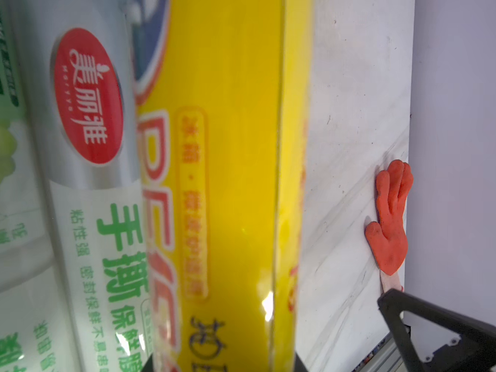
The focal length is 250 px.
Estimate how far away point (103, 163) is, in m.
0.117
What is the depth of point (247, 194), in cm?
5.3
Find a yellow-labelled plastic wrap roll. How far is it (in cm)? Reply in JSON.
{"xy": [223, 56], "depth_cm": 4.9}
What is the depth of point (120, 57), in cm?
11.7
